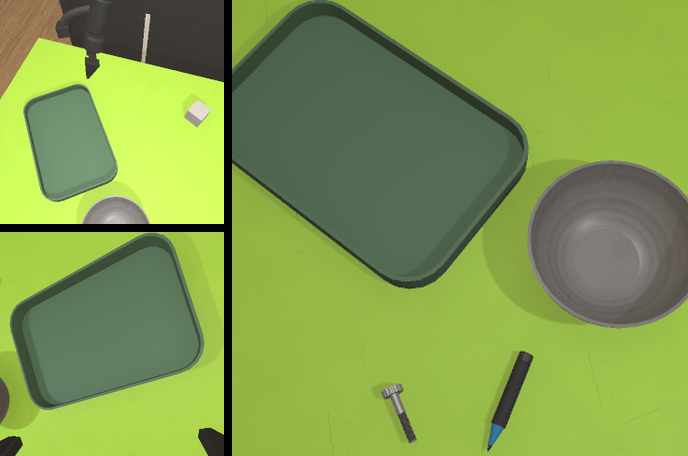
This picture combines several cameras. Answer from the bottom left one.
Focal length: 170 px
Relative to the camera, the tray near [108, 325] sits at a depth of 11 in.
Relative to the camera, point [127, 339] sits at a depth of 11 in.
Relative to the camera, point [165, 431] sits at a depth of 9 in.
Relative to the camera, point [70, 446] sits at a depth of 11 in.
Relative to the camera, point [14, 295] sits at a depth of 14 in.
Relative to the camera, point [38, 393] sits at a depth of 12 in.
